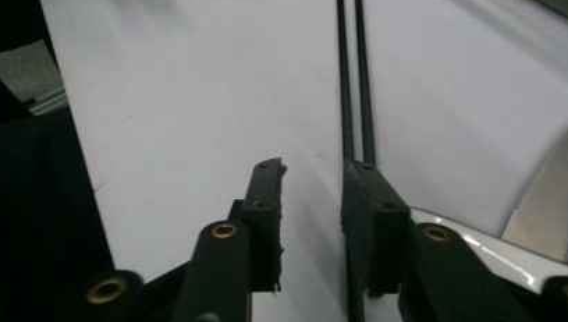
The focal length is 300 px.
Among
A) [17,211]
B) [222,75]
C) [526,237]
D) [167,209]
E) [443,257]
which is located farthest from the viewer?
[17,211]

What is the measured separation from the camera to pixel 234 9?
0.684ft

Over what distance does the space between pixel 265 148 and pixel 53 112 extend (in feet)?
0.851

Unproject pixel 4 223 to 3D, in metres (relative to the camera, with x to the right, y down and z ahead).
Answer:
(-0.210, 0.047, 0.225)

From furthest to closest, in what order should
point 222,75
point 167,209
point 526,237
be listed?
point 222,75, point 167,209, point 526,237

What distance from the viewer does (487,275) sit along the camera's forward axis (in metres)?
0.056

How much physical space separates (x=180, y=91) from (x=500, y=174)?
0.172m

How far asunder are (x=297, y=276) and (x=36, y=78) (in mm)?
1424

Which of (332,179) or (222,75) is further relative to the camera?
(222,75)

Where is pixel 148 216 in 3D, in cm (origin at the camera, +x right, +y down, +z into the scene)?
(-6.6, 2.7, 14.6)

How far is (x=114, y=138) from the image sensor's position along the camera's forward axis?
171 mm

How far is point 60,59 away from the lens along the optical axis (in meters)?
0.210

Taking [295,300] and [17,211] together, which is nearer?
[295,300]

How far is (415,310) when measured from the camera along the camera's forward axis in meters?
0.062

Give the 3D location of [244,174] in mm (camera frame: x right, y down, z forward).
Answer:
(-20, 7, 150)

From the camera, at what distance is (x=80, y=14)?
23.1cm

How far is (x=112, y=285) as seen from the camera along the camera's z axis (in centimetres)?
5.5

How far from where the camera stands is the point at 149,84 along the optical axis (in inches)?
7.37

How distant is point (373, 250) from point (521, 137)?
115 mm

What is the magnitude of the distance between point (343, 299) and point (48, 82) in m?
1.386

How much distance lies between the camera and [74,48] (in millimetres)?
213

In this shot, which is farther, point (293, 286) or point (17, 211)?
point (17, 211)

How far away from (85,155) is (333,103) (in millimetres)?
141
